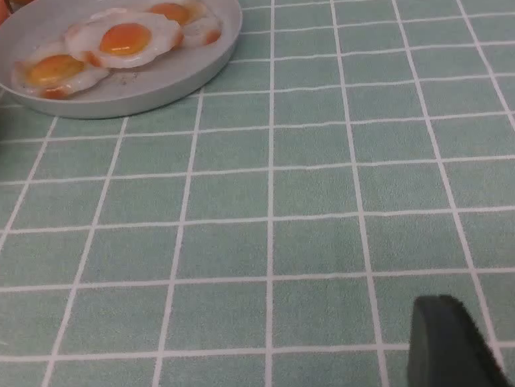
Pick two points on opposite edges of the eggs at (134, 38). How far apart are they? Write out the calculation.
True size ≈ 8.7 cm
Edge pixels: (65, 45), (182, 34)
Apparent size = √((182 − 65)² + (45 − 34)²) = 118 px
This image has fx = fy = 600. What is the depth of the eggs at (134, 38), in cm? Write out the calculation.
Depth = focal length × true size / apparent size = 600 × 8.7 / 118 = 44.2 cm
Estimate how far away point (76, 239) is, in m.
0.319
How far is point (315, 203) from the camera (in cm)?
32.1
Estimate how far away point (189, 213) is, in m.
0.325
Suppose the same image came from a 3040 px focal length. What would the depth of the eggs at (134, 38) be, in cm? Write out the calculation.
Depth = focal length × true size / apparent size = 3040 × 8.7 / 118 = 224.1 cm
